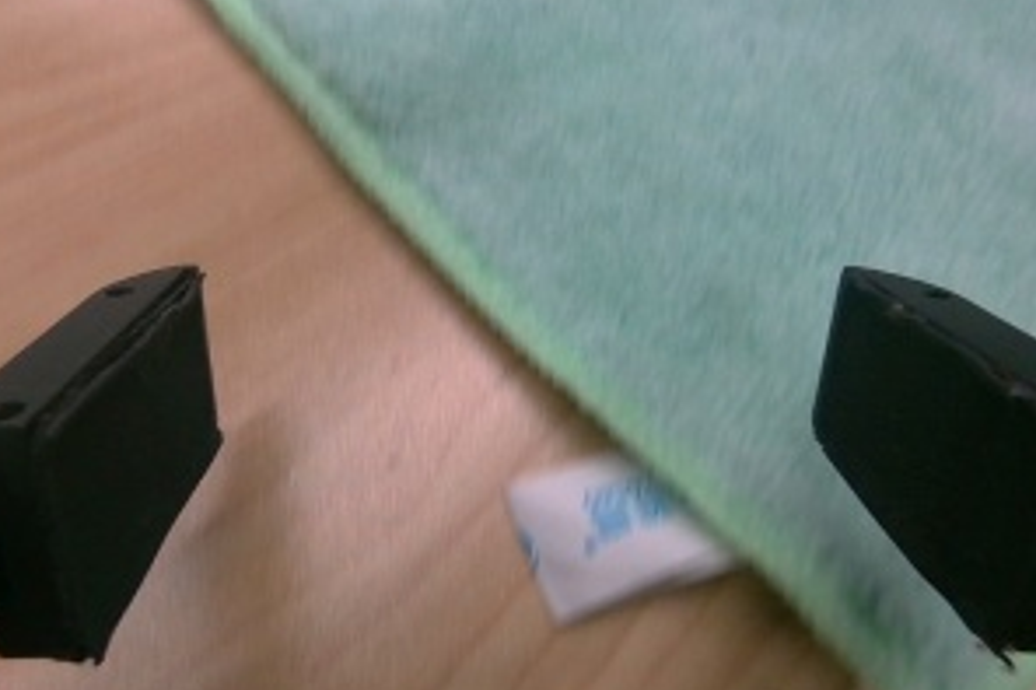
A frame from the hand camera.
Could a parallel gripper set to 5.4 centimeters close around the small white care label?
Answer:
yep
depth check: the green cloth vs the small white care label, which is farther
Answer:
The green cloth is more distant.
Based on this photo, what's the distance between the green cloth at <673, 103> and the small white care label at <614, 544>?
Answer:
It's about 8.7 centimeters.
